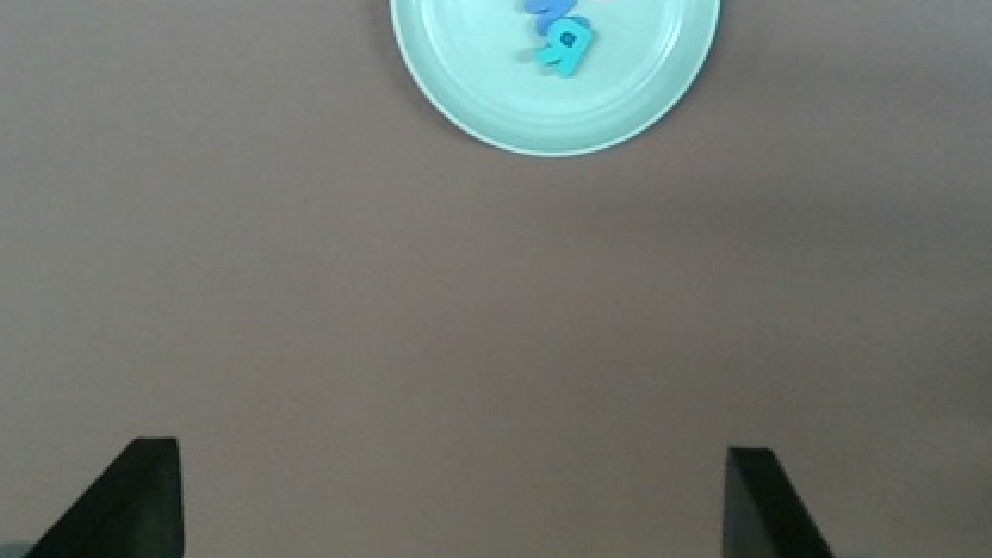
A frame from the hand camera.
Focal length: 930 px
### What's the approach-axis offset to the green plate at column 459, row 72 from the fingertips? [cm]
Around 42.7 centimeters.

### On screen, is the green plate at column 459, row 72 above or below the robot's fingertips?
Above.

